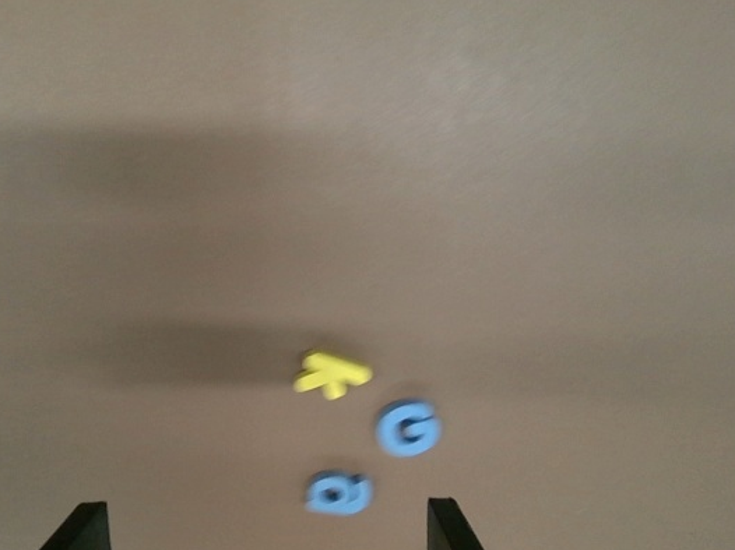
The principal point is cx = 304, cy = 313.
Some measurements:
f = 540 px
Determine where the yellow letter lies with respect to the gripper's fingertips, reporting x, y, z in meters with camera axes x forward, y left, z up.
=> (0.116, -0.024, 0.028)
